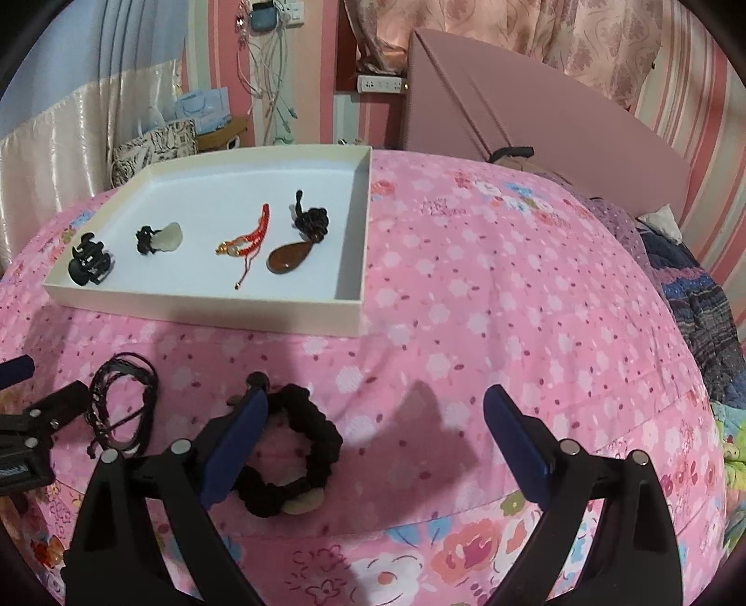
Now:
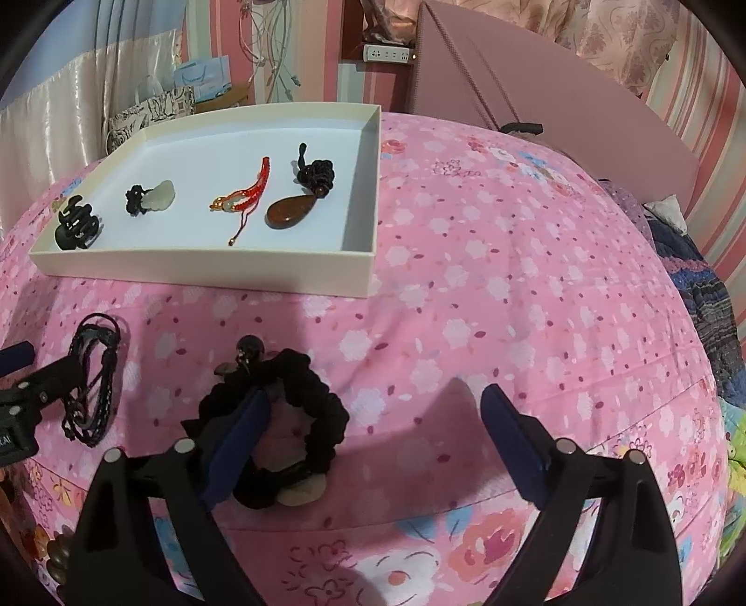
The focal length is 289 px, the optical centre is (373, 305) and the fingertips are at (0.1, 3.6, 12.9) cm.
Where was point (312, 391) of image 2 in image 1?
[312, 418]
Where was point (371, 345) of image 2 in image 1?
[362, 379]
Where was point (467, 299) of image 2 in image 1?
[448, 335]
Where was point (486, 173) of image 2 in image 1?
[471, 210]
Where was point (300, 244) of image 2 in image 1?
[299, 290]
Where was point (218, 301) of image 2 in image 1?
[227, 341]
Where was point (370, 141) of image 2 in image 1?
[362, 185]
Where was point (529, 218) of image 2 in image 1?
[510, 253]
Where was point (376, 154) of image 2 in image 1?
[366, 201]
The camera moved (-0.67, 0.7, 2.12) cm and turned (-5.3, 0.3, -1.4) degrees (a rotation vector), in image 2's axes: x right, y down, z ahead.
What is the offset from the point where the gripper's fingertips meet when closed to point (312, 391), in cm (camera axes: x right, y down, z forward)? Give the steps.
Match in image 1: (312, 418)
Lens distortion: small
Corrected for the turn = (312, 418) rotated by (5.3, -0.3, 1.4) degrees = (310, 387)
Parallax in y = 387 − 391 = -4 px, too small to triangulate
Depth by eye ≈ 10.8 cm
Right of the camera = (x − centre x) × depth / focal length = (312 − 373) × 10.8 / 289 = -2.3 cm
Down from the camera = (y − centre y) × depth / focal length = (391 − 305) × 10.8 / 289 = 3.2 cm
Offset = (right, down, depth) − fingertips = (-2.3, 3.2, 10.8) − (0.1, 3.6, 12.9) = (-2.4, -0.4, -2.1) cm
Between the fingers? maybe
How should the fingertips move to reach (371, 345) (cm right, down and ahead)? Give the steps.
Match in image 1: (362, 379)
Lens distortion: small
Corrected for the turn = (362, 379) rotated by (5.3, -0.3, 1.4) degrees = (359, 351)
Parallax in x = 359 − 371 = -12 px
Pixels from centre = 359 − 373 = -14 px
Depth = (focal length × move right − pixels from centre × move ahead) / parallax = (289 × (-0.67) − (-14) × 2.12) / (-12) = (-193.63 − (-29.68)) / (-12) = -163.95 / (-12) = 13.7 cm
Right of the camera = (x − centre x) × depth / focal length = (371 − 373) × 13.7 / 289 = -0.1 cm
Down from the camera = (y − centre y) × depth / focal length = (345 − 305) × 13.7 / 289 = 1.9 cm
Offset = (right, down, depth) − fingertips = (-0.1, 1.9, 13.7) − (0.1, 3.6, 12.9) = (-0.2, -1.7, 0.8) cm
Between the fingers? maybe
